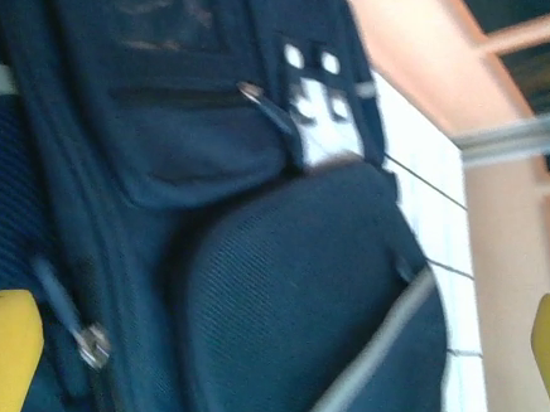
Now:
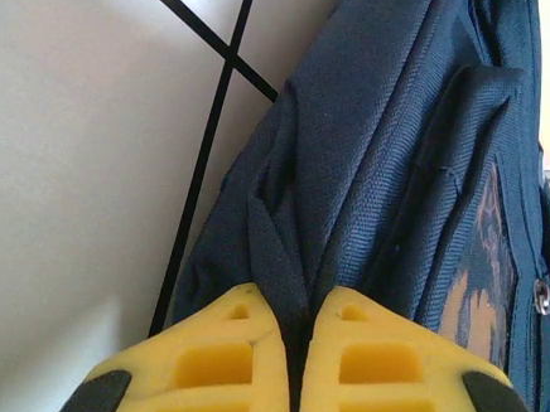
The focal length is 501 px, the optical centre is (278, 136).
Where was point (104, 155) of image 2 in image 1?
out of view
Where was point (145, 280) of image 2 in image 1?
out of view
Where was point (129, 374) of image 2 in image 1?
on the gripper
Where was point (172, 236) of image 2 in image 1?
out of view
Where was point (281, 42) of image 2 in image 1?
out of view
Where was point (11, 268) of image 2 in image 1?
out of view
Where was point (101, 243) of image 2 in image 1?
out of view
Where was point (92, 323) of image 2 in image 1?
out of view
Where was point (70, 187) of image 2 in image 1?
out of view
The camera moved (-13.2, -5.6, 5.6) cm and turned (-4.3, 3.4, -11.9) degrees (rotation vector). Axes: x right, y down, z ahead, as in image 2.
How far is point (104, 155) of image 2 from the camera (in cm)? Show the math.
Same point in image 1: out of view, so can't triangulate
Depth by eye ≈ 9.9 cm
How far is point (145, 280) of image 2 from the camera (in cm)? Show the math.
Same point in image 1: out of view, so can't triangulate
Depth by eye ≈ 10.9 cm
